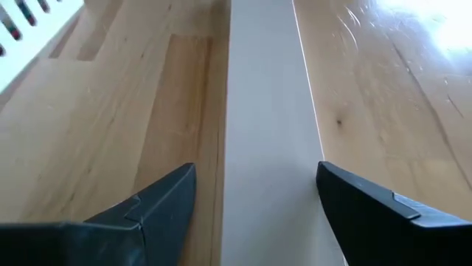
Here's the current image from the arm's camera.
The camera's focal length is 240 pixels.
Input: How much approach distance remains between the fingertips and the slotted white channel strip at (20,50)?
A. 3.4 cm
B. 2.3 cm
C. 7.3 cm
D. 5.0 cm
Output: D
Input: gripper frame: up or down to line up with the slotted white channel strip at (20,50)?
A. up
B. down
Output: A
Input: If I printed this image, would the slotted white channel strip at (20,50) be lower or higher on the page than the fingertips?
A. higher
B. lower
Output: A
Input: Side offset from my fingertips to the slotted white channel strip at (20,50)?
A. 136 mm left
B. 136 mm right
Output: A
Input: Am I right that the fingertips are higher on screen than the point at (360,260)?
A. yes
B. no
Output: A
